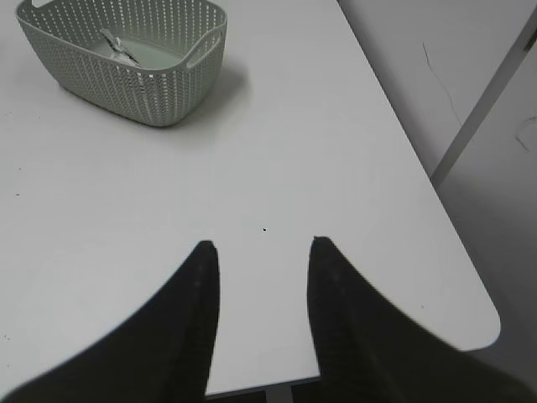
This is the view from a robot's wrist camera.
### Is the basket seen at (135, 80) leftward or rightward of the gripper?
left

### How much distance separates the camera from the basket in cm?
40.1

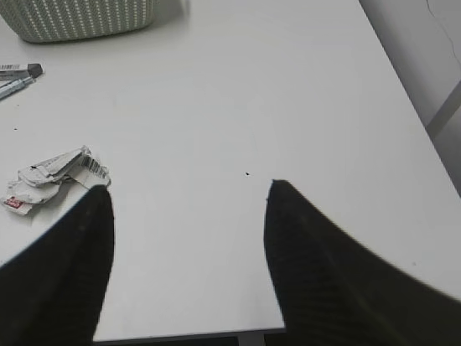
### Is the paper seen at (52, 179) leftward or rightward of the gripper?
left

### How much distance separates the camera from the paper seen at (52, 179) in cm?
35.9

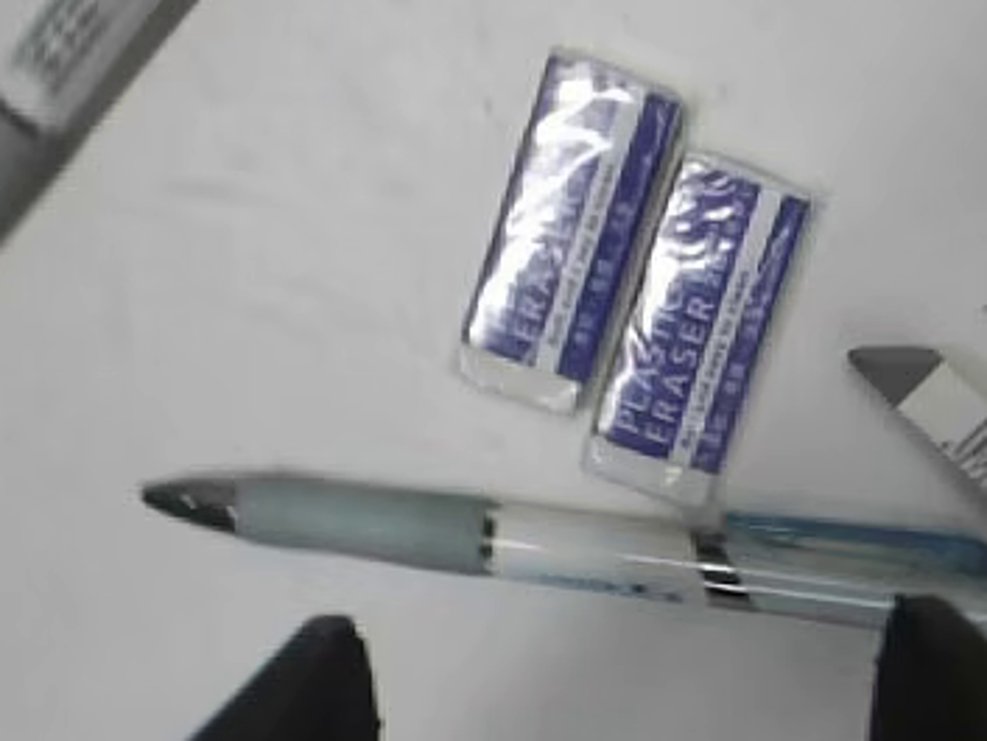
### How much distance separates the camera from the pale-blue pen seen at (582, 546) in cm?
20.6

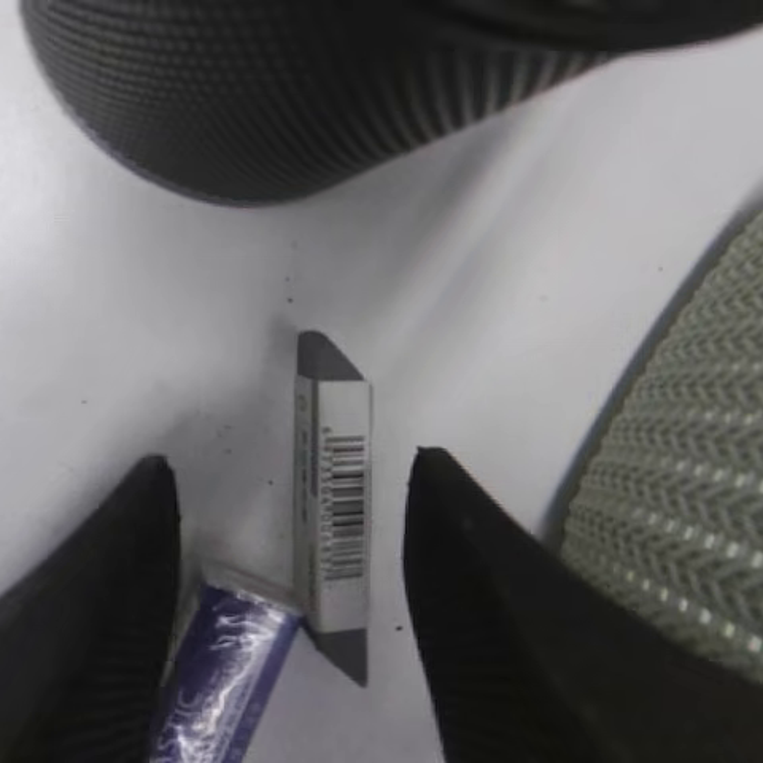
### How much distance separates the camera from the white barcoded eraser seen at (334, 493) in cm?
14.2

